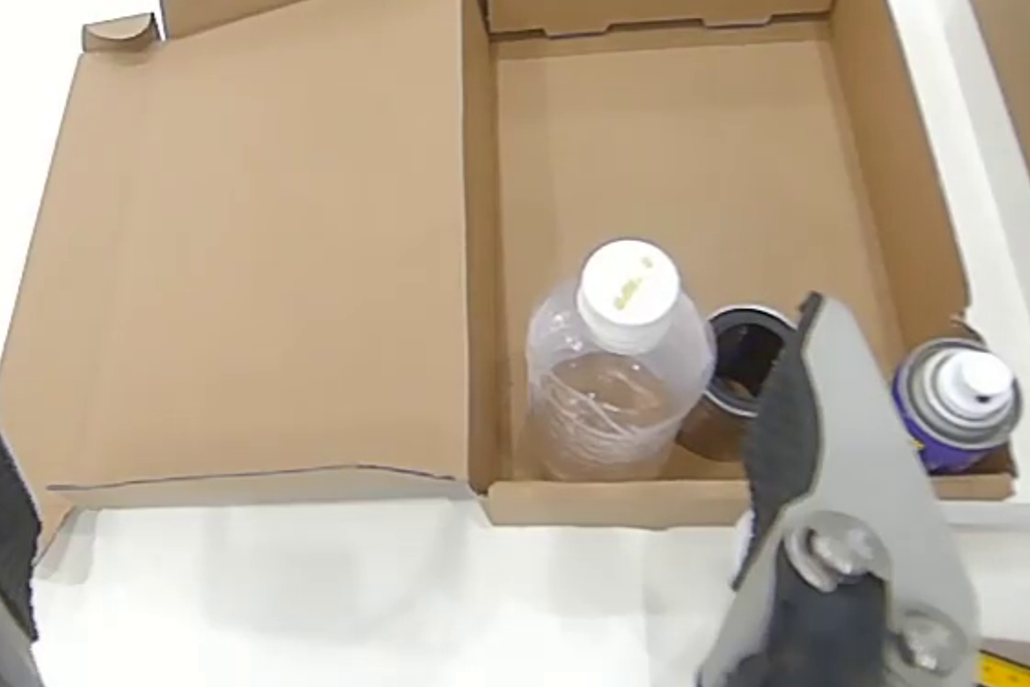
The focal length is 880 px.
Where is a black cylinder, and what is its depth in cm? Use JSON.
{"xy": [738, 366], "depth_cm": 38.1}
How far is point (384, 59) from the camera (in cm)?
49.2
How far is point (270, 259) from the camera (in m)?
0.463
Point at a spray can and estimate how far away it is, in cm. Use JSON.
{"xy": [962, 394], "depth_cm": 31.4}
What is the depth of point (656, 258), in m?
0.275
